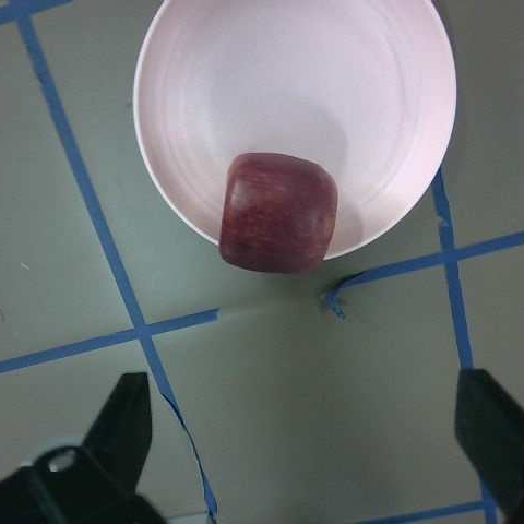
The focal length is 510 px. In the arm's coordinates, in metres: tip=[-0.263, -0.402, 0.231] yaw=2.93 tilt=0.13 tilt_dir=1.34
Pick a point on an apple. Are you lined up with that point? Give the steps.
Apple: at (280, 212)
Spot straight below the gripper: (290, 244)
Gap right in the picture ≈ -0.006 m
Gap up in the picture ≈ 0.019 m
Picture right, in the arm's axes = (cos(yaw), sin(yaw)) = (cos(2.93), sin(2.93)) = (-0.978, 0.210)
Picture up, in the arm's axes = (-sin(yaw), cos(yaw)) = (-0.210, -0.978)
Move = gap right × picture right + gap up × picture up = -0.006 × (-0.978, 0.210) + 0.019 × (-0.210, -0.978) = (0.002, -0.020) m
Target = tip + move = (-0.263, -0.402) + (0.002, -0.020) = (-0.261, -0.422) m
Length of the move = √(0.002² + (-0.020)²) = 0.02010 m
Lined up (within 0.02 m)? 0.02010 ≥ 0.02, so no
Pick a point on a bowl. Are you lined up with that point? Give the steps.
Bowl: at (342, 86)
Spot straight below the gripper: (290, 244)
Gap right in the picture ≈ 0.035 m
Gap up in the picture ≈ 0.086 m
Picture right, in the arm's axes = (cos(yaw), sin(yaw)) = (cos(2.93), sin(2.93)) = (-0.978, 0.210)
Picture up, in the arm's axes = (-sin(yaw), cos(yaw)) = (-0.210, -0.978)
Move = gap right × picture right + gap up × picture up = 0.035 × (-0.978, 0.210) + 0.086 × (-0.210, -0.978) = (-0.052, -0.077) m
Target = tip + move = (-0.263, -0.402) + (-0.052, -0.077) = (-0.315, -0.479) m
Length of the move = √((-0.052)² + (-0.077)²) = 0.093 m
Lined up (within 0.02 m)? 0.093 ≥ 0.02, so no
